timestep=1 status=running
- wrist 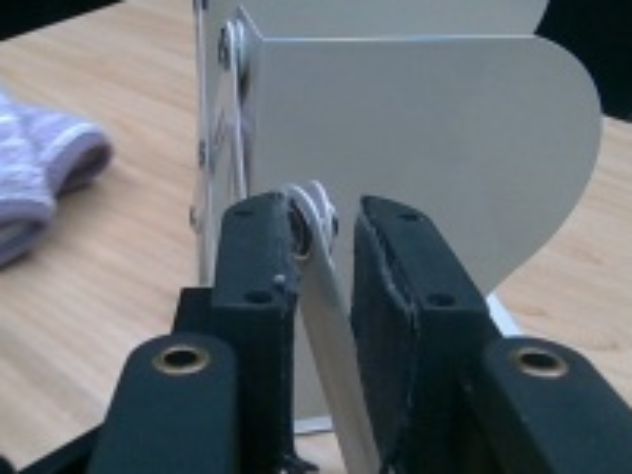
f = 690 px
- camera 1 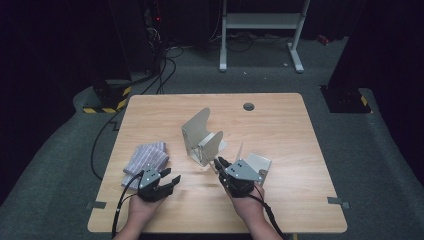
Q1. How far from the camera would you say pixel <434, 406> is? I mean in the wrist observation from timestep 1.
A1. Approx. 8.0 cm.

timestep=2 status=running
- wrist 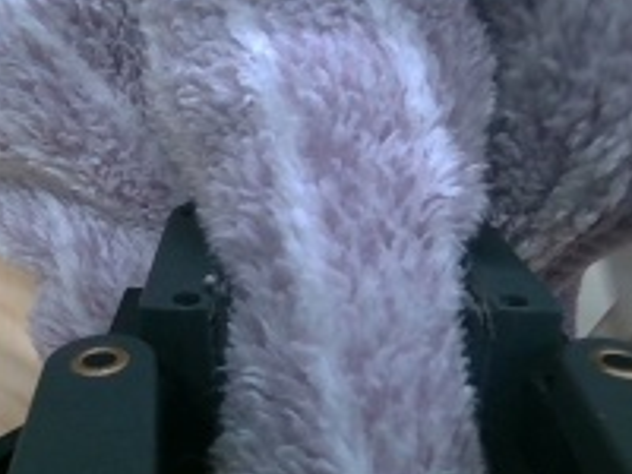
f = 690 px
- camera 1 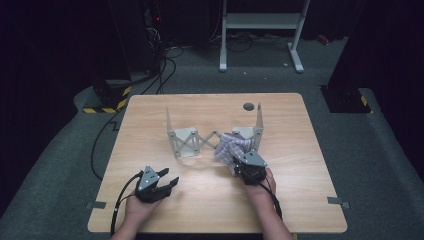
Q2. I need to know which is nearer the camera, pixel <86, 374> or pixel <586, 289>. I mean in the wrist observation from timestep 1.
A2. Pixel <86, 374>.

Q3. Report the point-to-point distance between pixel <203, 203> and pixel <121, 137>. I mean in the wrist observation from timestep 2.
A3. Approx. 2.6 cm.

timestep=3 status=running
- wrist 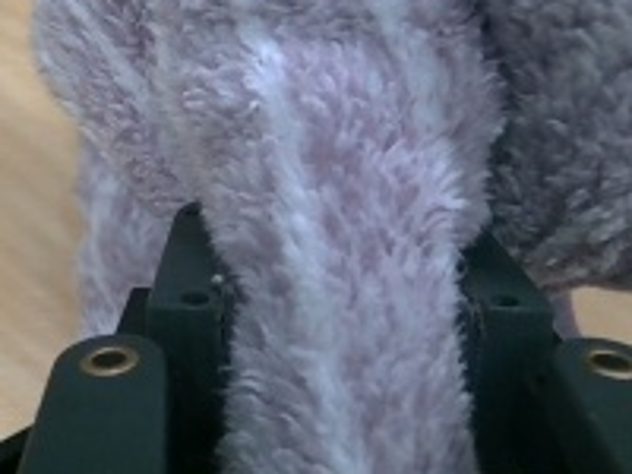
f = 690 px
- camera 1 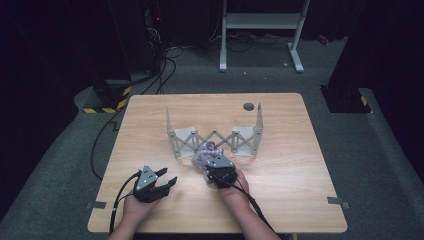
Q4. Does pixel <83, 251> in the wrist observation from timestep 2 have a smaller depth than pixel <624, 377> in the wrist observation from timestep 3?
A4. No.

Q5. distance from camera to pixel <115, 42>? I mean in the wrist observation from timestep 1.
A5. Approx. 51.9 cm.

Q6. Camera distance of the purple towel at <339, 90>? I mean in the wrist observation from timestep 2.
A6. Approx. 8.5 cm.

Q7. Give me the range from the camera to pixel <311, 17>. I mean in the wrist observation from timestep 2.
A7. Approx. 8.7 cm.

